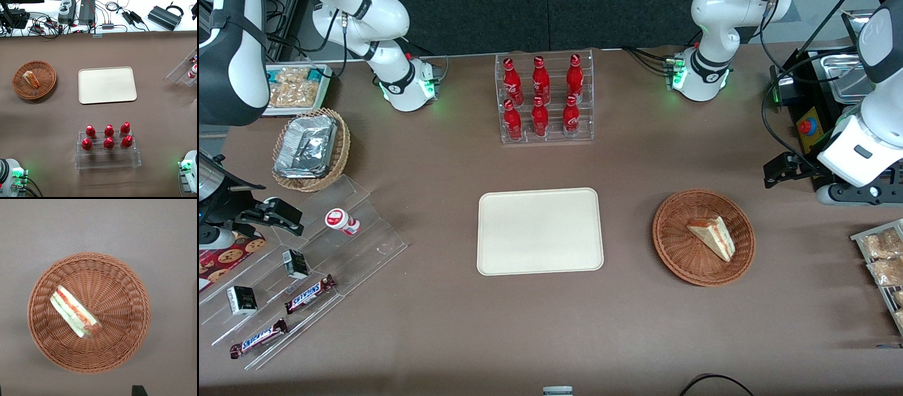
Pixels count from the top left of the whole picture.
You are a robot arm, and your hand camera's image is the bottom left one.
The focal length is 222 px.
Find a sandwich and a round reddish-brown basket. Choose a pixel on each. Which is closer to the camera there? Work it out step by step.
Sandwich: pixel (75, 312), depth ~ 48.6 cm
Round reddish-brown basket: pixel (120, 289), depth ~ 55.8 cm
Compare the depths: 48.6 < 55.8
Closer: sandwich
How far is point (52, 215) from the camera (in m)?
0.541
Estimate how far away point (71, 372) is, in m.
0.613
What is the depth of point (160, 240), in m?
0.552
